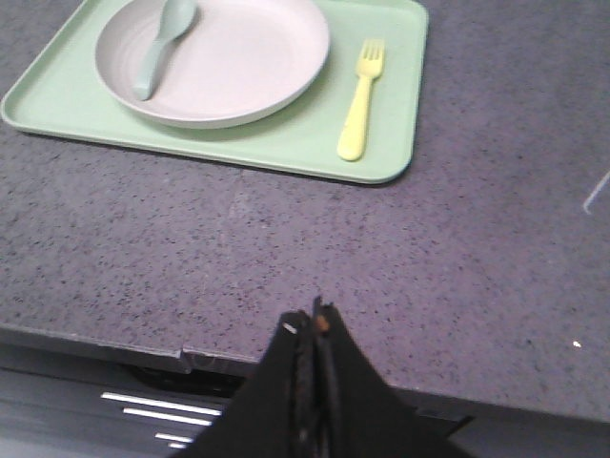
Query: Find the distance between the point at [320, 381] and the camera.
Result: 3.4 inches
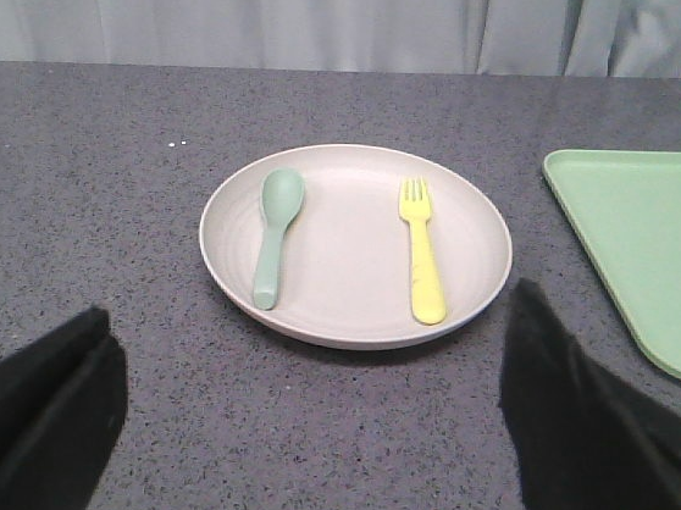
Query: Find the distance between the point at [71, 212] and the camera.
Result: 19.1 inches
